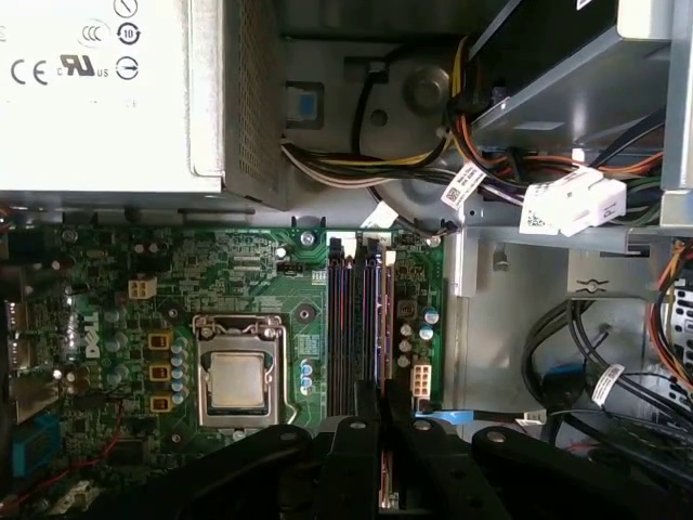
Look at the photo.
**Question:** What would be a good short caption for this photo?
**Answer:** Inside an open desktop computer

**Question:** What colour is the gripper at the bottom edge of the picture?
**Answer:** Black

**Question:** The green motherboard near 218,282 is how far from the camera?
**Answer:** I'd say 243 mm.

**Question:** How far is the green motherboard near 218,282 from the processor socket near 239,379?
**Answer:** Just about 57 mm.

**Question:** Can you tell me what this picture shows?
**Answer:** It shows the inside of an opened Dell computer, with a circuit board, a power supply, bundles of cables and a dark gripper reaching in from the bottom.

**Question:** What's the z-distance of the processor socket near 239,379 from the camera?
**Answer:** Roughly 243 mm.

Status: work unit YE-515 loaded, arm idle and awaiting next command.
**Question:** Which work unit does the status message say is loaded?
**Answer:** YE-515

